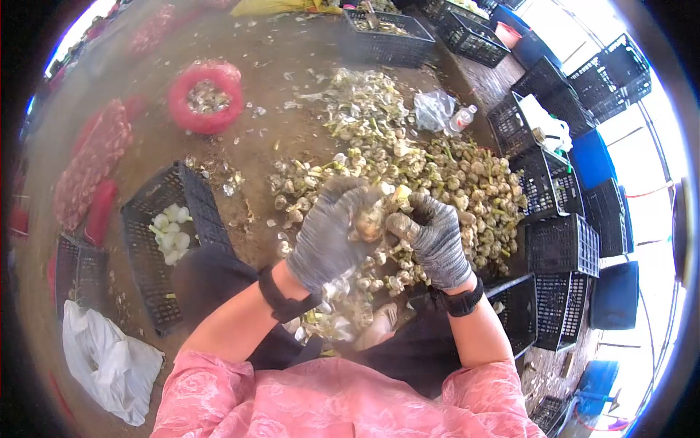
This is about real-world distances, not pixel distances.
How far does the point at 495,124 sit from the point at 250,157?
1.08 metres

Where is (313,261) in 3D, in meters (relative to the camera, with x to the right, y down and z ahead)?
(-0.038, 0.033, 0.239)

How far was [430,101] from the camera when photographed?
2.781 ft

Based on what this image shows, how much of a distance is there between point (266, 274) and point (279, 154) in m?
0.59

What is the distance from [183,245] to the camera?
0.56 metres

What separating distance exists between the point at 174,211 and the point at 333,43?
106.3cm

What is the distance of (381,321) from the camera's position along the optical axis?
2.121 ft

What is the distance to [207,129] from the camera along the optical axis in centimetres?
68.6

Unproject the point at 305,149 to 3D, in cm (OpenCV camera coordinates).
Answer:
(-15.3, -28.9, 75.2)

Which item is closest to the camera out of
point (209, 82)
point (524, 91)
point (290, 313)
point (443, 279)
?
point (443, 279)

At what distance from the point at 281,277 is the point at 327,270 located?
0.179 ft

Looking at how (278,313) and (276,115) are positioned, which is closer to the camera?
(278,313)

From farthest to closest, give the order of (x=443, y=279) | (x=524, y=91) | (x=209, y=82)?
(x=524, y=91) > (x=209, y=82) > (x=443, y=279)

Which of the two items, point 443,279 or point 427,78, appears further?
point 427,78

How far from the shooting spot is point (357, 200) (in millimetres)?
229

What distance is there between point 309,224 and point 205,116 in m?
0.78

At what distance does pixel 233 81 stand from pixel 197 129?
0.813 ft

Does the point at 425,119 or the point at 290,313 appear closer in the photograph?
the point at 290,313

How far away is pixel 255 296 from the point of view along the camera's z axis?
24.0cm

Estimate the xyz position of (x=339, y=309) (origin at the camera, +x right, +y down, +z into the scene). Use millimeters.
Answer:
(-28, 245, 673)

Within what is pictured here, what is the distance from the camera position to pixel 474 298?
0.785 ft

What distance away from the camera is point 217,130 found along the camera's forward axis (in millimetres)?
704

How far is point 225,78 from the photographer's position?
0.67 metres
